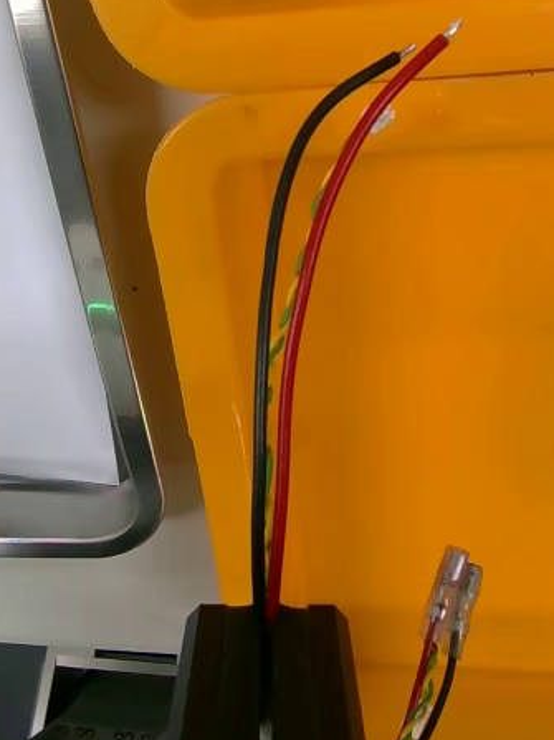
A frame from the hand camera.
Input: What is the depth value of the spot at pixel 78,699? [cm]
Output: 63.7 cm
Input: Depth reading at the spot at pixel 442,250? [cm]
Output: 22.0 cm
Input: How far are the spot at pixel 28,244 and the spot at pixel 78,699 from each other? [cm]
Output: 54.5 cm
